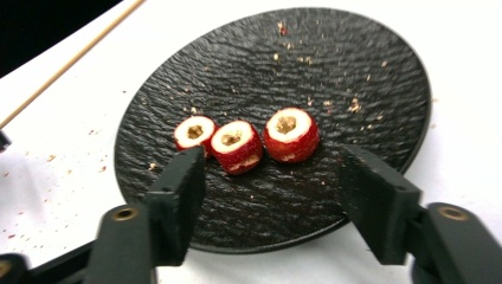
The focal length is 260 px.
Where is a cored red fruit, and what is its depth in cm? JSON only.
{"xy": [291, 139], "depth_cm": 13.5}
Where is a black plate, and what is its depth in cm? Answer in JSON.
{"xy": [250, 71], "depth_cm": 21.1}
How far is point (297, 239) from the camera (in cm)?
11.0
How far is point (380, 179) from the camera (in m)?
0.071
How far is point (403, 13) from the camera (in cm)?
21.3
